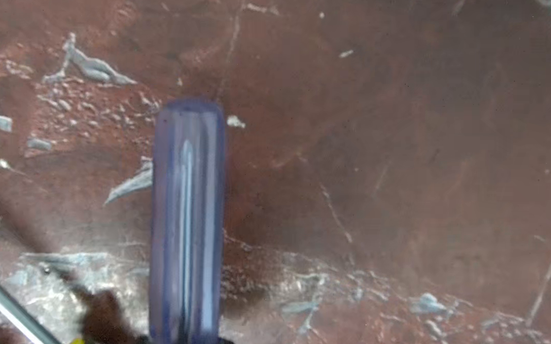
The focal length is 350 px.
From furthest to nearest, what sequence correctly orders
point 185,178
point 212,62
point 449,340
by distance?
1. point 449,340
2. point 212,62
3. point 185,178

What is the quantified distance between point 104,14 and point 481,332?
0.515 feet

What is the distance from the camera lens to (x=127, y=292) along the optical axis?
110 millimetres

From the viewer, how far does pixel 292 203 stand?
11.7 cm

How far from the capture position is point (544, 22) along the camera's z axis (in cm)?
12.2

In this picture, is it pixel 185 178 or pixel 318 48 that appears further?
pixel 318 48

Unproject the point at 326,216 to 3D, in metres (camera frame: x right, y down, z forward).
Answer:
(0.015, 0.013, 0.120)

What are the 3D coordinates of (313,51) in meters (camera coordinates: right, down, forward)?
(0.010, -0.034, 0.109)

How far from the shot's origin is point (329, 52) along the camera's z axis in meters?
0.11

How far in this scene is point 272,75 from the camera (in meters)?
0.11

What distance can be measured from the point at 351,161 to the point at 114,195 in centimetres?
7.6

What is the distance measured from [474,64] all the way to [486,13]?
0.01m

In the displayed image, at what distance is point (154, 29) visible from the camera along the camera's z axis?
9.7 cm

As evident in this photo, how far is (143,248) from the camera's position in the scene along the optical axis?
4.28 inches

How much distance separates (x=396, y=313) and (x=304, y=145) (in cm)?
6.3

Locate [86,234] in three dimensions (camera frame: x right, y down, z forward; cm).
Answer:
(-6.2, 1.9, 10.4)

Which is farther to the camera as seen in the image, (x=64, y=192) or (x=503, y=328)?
(x=503, y=328)

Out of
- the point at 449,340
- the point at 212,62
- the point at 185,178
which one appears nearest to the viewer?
the point at 185,178

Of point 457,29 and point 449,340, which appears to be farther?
point 449,340

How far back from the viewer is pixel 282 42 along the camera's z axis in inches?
4.17

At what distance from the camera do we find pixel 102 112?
9.8 cm

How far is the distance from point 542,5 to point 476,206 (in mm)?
57

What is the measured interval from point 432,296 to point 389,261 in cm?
1.9
